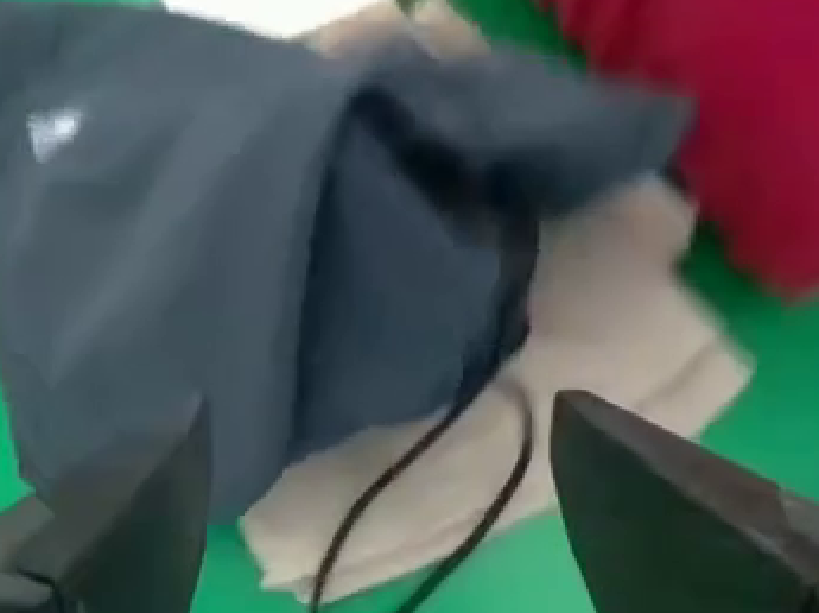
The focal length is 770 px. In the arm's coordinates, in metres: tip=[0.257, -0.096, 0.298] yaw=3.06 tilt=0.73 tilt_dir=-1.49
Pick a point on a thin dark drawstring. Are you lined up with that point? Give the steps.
Thin dark drawstring: at (521, 462)
Spot straight below the gripper: (426, 542)
Error right in the image ≈ 0.050 m
Error up in the image ≈ 0.040 m
Image right, in the arm's axes = (cos(yaw), sin(yaw)) = (cos(3.06), sin(3.06)) = (-0.997, 0.082)
Image up, in the arm's axes = (-sin(yaw), cos(yaw)) = (-0.082, -0.997)
Move = error right * image right + error up * image up = 0.050 * (-0.997, 0.082) + 0.040 * (-0.082, -0.997) = (-0.053, -0.036) m
New position = tip + move = (0.257, -0.096) + (-0.053, -0.036) = (0.204, -0.132) m
Length of the move = sqrt((-0.053)^2 + (-0.036)^2) = 0.064 m
Lined up (within 0.02 m)? 0.064 >= 0.02, so no
